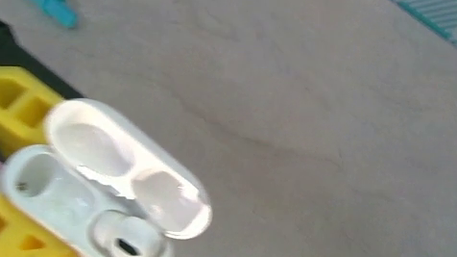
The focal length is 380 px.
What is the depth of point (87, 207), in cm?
11.7
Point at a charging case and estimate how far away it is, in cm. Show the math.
Pixel: (98, 167)
Opposite edges: (66, 242), (152, 140)
Span in the image = sqrt((152 - 66)**2 + (242 - 140)**2) = 133 px
Actual span ~ 4.0 cm
Distance from the camera = focal length * actual span / span in the image = 380 * 4.0 / 133 = 11.4 cm
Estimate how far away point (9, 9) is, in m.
0.460
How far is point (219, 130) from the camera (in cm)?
39.8
